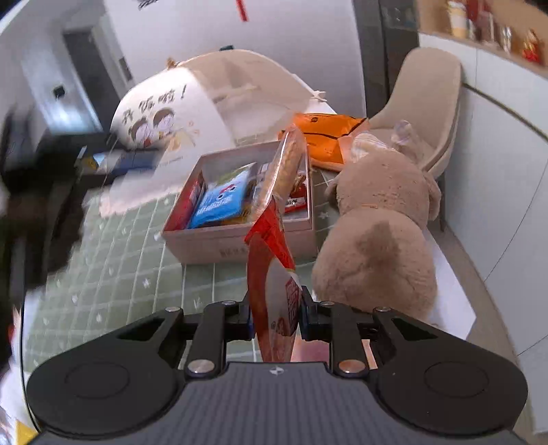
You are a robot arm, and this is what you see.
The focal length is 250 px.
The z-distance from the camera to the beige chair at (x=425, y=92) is 0.853 m.
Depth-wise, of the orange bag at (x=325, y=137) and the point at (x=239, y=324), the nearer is the point at (x=239, y=324).
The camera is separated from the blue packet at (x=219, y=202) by 0.344 m.
